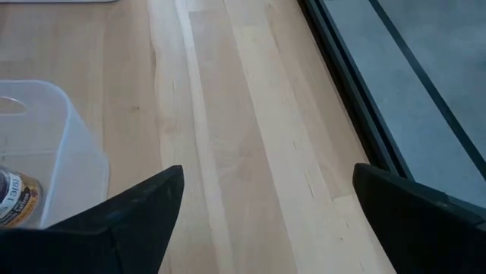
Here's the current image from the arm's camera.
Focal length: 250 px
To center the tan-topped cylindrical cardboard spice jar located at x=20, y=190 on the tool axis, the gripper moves 16.2 cm to the left and 3.7 cm down.
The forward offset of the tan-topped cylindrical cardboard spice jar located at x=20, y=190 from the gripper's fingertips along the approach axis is 4.7 cm.
